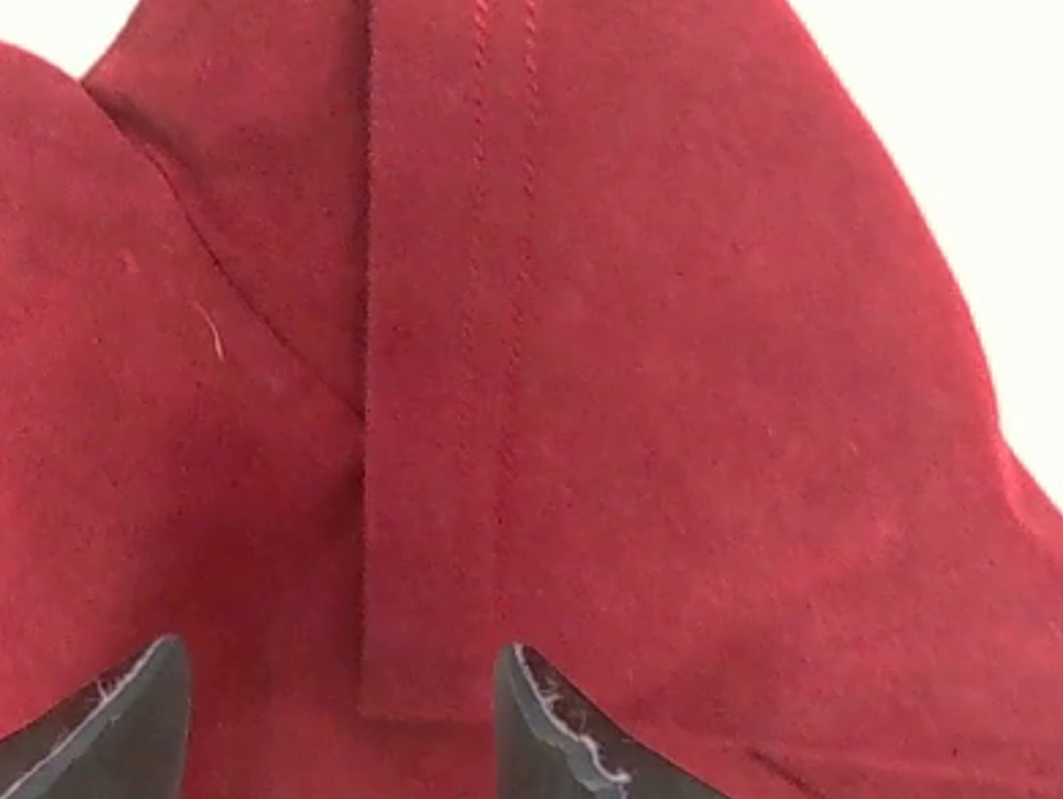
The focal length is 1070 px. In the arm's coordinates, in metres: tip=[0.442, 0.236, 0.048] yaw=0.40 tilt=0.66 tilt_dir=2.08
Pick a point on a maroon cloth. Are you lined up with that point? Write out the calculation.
Maroon cloth: at (464, 290)
Spot straight below the gripper: (355, 619)
Error right in the image ≈ 0.016 m
Error up in the image ≈ 0.052 m
Image right, in the arm's axes = (cos(yaw), sin(yaw)) = (cos(0.40), sin(0.40)) = (0.921, 0.389)
Image up, in the arm's axes = (-sin(yaw), cos(yaw)) = (-0.389, 0.921)
Move = error right * image right + error up * image up = 0.016 * (0.921, 0.389) + 0.052 * (-0.389, 0.921) = (-0.005, 0.054) m
Target = tip + move = (0.442, 0.236) + (-0.005, 0.054) = (0.437, 0.290) m
Length of the move = sqrt((-0.005)^2 + 0.054^2) = 0.054 m
Lined up (within 0.02 m)? 0.054 >= 0.02, so no
